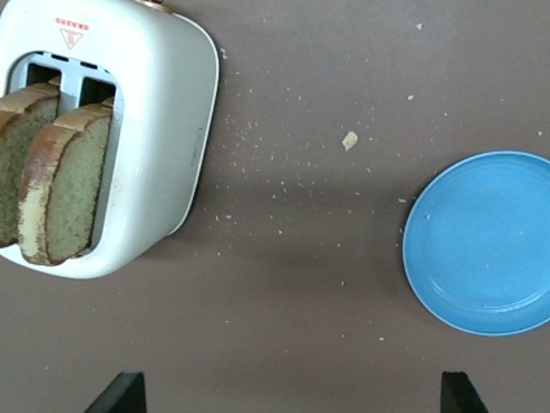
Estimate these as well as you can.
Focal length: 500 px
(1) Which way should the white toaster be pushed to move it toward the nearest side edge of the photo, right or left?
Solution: left
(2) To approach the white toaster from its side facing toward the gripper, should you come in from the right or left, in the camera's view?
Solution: right
